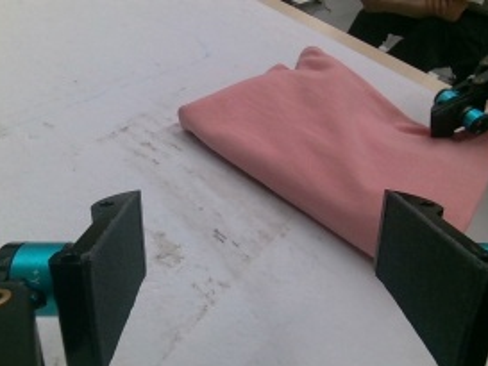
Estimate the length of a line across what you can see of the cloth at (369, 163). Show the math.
Actual size ≈ 19.0 cm
Edge pixels: (212, 94), (476, 211)
Size in the image = √((476 - 212)² + (211 - 94)²) = 289 px
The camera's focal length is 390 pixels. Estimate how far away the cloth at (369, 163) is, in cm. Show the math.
Distance from the camera = focal length × actual size / size in the image = 390 × 19.0 / 289 = 25.6 cm
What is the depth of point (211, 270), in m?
0.193
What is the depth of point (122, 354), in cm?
15.2
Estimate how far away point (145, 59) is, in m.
0.340
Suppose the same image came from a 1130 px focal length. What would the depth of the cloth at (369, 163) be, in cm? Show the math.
Distance from the camera = focal length × actual size / size in the image = 1130 × 19.0 / 289 = 74.3 cm
